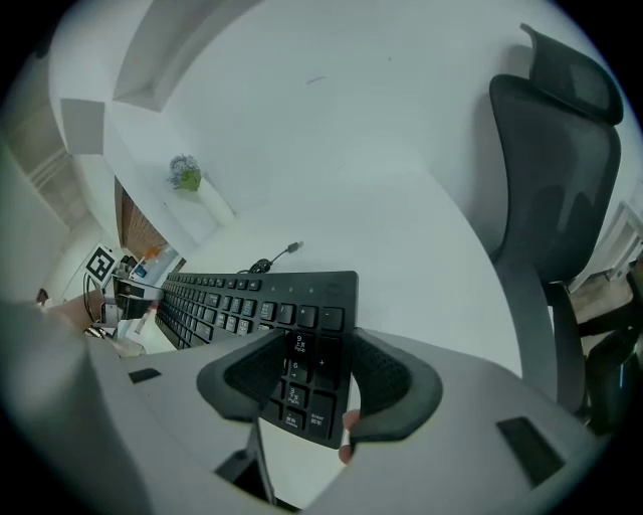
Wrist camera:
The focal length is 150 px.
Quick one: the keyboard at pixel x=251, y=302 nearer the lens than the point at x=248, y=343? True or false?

false

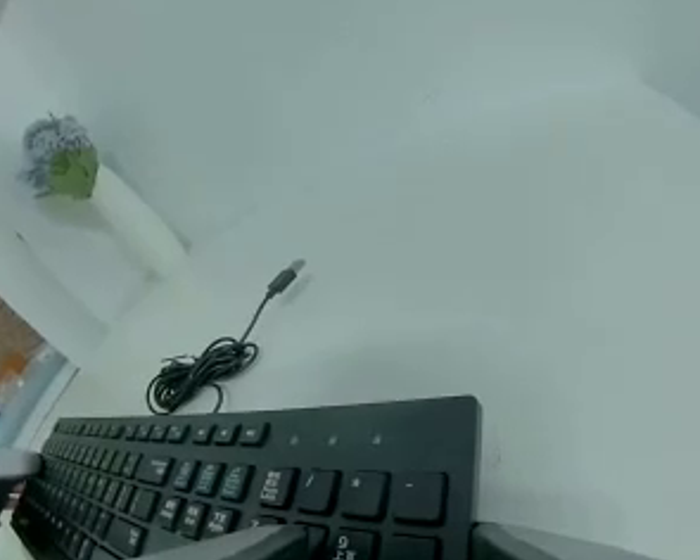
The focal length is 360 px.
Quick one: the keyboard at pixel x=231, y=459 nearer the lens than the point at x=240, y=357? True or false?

true

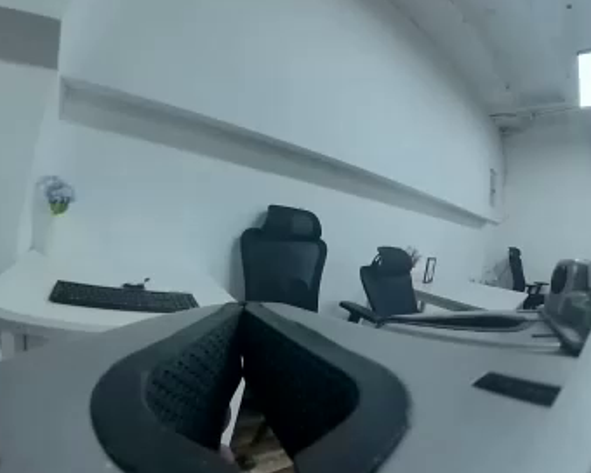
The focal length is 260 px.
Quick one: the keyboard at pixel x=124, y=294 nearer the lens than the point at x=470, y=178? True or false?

true

